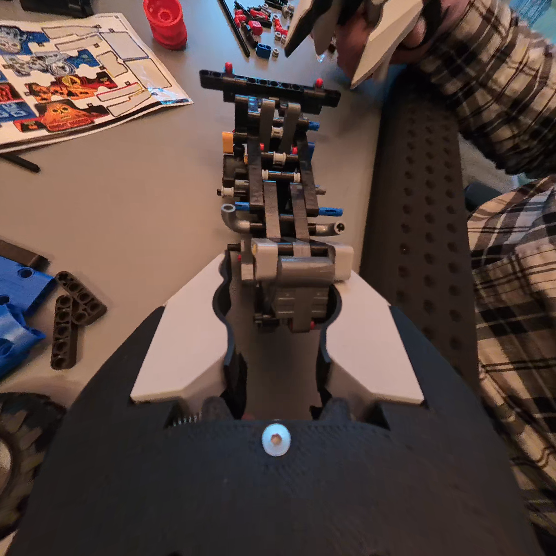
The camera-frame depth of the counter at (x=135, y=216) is 16.0 cm.
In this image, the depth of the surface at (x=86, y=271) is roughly 14.1 cm.
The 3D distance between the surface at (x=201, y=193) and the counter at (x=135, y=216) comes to 4.9 cm.
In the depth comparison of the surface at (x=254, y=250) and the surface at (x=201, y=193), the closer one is the surface at (x=254, y=250).
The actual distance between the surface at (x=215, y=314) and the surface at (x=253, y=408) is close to 8.9 cm.
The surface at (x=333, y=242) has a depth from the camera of 11.0 cm.
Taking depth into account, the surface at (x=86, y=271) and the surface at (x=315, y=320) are 14.0 cm apart.
